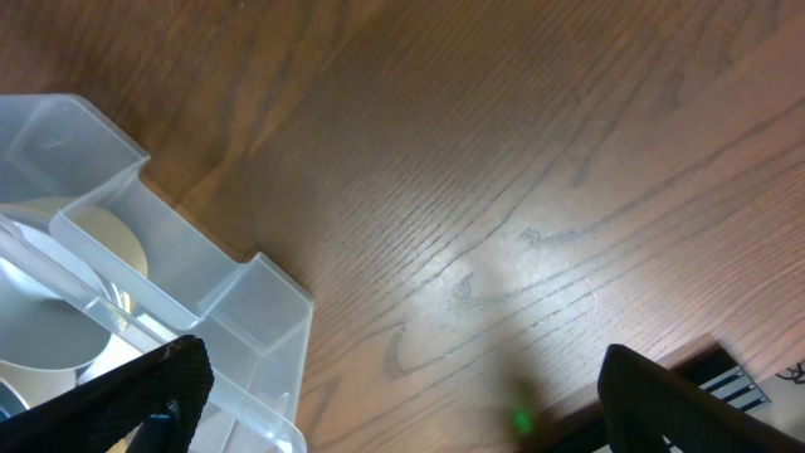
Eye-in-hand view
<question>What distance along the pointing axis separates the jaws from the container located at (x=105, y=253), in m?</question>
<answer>0.114 meters or so.</answer>
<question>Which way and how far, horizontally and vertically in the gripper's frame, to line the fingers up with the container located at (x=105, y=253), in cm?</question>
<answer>It's 15.5 centimeters left and 3.1 centimeters down.</answer>
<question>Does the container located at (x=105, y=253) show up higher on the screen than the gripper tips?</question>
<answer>Yes.</answer>
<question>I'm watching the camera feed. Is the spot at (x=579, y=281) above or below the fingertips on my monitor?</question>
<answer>The spot at (x=579, y=281) appears above the fingertips in the image.</answer>
